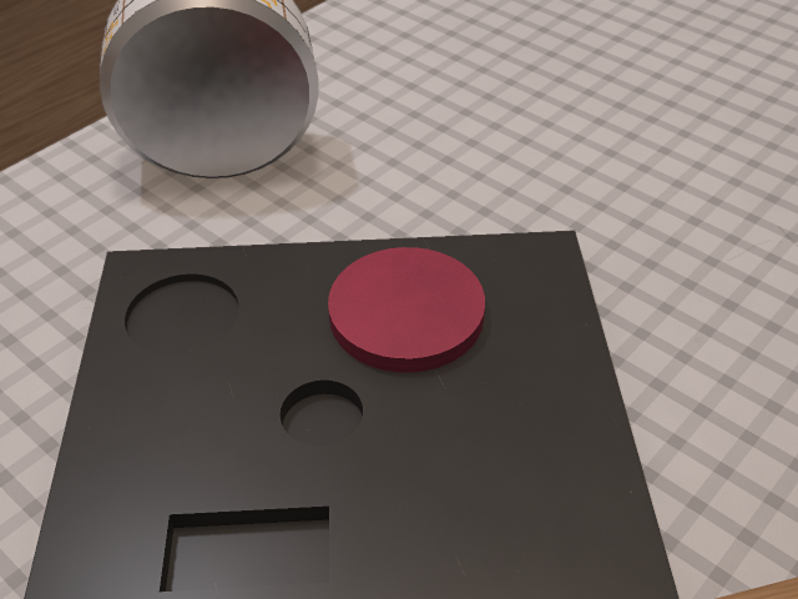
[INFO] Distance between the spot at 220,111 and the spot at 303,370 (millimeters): 122
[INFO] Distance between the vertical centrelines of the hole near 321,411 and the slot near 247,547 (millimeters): 52
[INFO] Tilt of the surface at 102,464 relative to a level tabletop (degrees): 0
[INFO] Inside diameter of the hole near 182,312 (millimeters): 40
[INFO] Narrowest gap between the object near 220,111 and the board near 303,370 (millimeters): 47
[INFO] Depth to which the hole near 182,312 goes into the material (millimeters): 4
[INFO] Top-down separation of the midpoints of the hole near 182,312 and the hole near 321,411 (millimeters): 69
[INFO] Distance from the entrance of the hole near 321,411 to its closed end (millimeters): 7
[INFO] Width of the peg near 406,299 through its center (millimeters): 55
